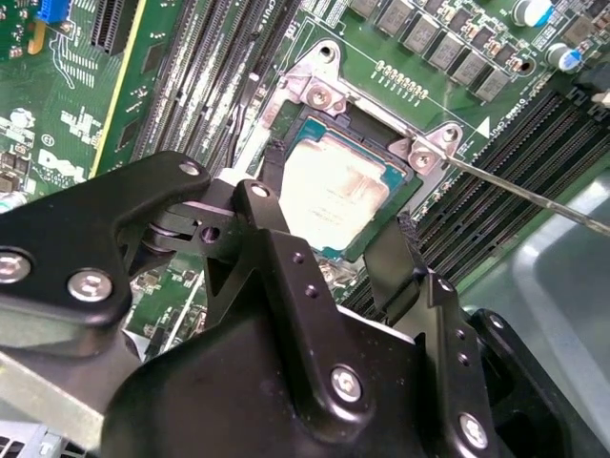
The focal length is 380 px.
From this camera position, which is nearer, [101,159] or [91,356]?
[91,356]

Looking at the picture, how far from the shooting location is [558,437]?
0.274 ft

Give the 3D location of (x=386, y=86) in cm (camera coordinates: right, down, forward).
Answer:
(3.0, -5.1, 13.6)

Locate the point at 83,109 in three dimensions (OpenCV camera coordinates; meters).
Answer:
(-0.087, -0.047, 0.148)

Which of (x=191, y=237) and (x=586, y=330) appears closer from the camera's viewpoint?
(x=191, y=237)

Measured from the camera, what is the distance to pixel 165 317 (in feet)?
0.706

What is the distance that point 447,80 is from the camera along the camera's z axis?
13.4cm

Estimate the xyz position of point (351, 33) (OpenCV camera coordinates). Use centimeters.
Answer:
(1.6, -6.5, 12.7)

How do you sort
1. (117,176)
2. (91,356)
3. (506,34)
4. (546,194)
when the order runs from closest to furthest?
(91,356) → (117,176) → (506,34) → (546,194)

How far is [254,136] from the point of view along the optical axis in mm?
149

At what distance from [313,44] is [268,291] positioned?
92 mm

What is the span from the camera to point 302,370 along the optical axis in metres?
0.062

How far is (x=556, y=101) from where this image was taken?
0.432ft

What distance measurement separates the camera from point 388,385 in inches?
2.96

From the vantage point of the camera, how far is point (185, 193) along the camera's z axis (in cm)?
9.8

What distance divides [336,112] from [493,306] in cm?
11.3

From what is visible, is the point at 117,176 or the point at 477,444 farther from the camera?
the point at 117,176

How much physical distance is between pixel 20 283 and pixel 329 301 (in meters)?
0.052

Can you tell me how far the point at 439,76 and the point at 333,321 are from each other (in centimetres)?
10.3

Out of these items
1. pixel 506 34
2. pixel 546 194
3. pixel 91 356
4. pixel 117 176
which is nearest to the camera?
pixel 91 356

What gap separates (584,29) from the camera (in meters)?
0.122

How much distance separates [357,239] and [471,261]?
0.055 m

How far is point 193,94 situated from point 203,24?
2.4cm
